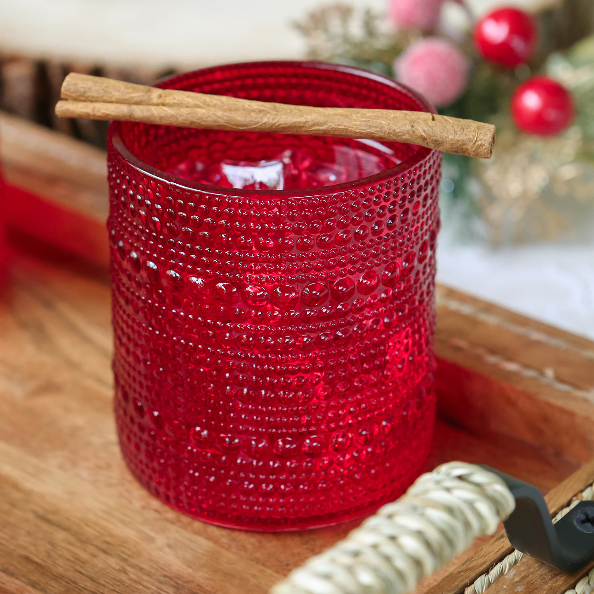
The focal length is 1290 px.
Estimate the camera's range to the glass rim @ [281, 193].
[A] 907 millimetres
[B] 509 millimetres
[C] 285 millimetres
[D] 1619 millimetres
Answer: C
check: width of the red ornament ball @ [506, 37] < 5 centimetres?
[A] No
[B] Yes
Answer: B
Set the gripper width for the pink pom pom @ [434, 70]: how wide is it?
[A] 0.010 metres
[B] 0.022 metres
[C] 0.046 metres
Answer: B
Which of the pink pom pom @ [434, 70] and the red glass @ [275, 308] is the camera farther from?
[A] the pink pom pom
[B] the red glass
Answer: A
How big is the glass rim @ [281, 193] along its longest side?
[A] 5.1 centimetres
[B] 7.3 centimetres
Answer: B
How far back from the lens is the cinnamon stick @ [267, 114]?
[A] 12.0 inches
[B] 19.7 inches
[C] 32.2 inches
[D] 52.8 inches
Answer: A
